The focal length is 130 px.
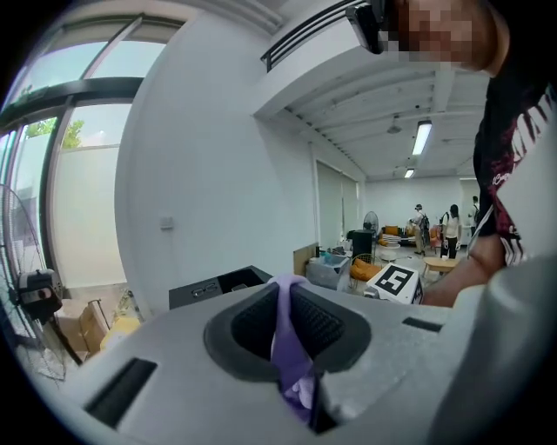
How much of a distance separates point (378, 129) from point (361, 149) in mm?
845

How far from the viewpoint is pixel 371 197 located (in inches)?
190.70

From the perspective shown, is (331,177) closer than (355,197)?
Yes

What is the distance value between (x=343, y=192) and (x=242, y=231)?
10.637ft

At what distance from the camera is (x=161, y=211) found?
73.2 centimetres

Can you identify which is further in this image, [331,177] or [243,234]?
[331,177]

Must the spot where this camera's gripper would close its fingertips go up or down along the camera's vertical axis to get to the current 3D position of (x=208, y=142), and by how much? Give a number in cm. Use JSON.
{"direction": "up", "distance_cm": 71.0}

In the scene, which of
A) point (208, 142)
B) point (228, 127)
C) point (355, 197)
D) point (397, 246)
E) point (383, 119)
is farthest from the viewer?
point (355, 197)

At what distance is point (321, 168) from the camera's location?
101.35 inches

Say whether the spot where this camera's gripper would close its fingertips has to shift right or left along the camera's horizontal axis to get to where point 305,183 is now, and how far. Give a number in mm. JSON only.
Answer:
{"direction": "right", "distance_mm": 365}

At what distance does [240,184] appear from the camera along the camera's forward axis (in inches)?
45.97

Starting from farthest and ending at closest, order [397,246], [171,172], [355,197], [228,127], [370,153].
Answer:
[355,197]
[397,246]
[370,153]
[228,127]
[171,172]

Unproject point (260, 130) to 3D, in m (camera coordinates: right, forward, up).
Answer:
(-0.226, 1.289, 0.995)

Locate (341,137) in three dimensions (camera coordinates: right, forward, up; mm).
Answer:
(1142, 2107, 1552)

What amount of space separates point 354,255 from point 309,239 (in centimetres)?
118.5

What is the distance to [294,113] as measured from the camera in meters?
1.52

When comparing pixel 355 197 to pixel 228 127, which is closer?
pixel 228 127

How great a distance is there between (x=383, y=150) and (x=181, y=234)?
389.1cm

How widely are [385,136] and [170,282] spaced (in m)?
3.60

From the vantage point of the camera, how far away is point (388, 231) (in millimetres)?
4481

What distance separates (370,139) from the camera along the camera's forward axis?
6.624 ft

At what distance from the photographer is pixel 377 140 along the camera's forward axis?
6.570 feet

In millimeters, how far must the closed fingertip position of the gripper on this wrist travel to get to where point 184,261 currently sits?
1075

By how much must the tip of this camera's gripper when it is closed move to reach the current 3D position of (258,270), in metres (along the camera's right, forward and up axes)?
(-0.165, 0.752, -0.299)

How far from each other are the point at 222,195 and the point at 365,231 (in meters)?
2.64

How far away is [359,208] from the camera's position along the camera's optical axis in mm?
4609

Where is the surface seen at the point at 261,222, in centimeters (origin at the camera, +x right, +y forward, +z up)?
(-20.1, 134.7, -2.3)
